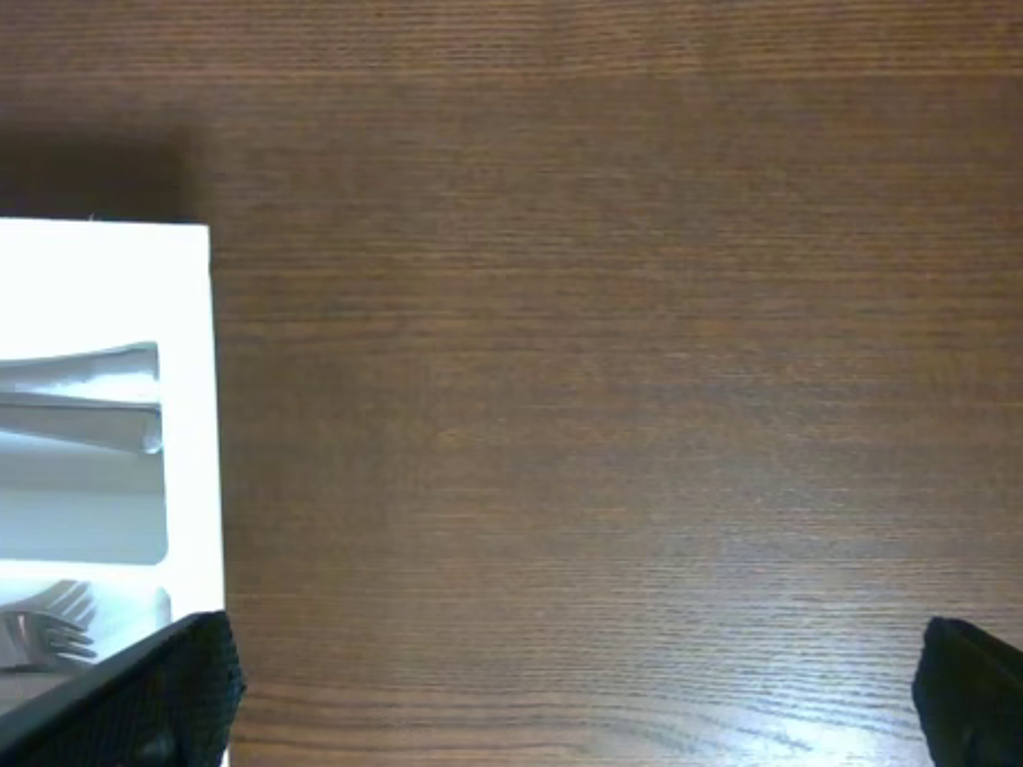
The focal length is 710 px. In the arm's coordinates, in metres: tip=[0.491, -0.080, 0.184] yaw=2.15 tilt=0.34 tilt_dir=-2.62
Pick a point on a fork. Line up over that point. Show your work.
Fork: at (23, 640)
Spot straight below the gripper: (562, 432)
Error right in the picture ≈ -0.220 m
Error up in the picture ≈ -0.087 m
Picture right, in the arm's axes = (cos(yaw), sin(yaw)) = (cos(2.15), sin(2.15)) = (-0.547, 0.837)
Picture up, in the arm's axes = (-sin(yaw), cos(yaw)) = (-0.837, -0.547)
Move = error right · picture right + error up · picture up = -0.220 · (-0.547, 0.837) + (-0.087) · (-0.837, -0.547) = (0.193, -0.137) m
Target = tip + move = (0.491, -0.080) + (0.193, -0.137) = (0.684, -0.217) m
Distance to move = √(0.193² + (-0.137)²) = 0.237 m
Lined up already (within 0.02 m)? 0.237 ≥ 0.02, so no
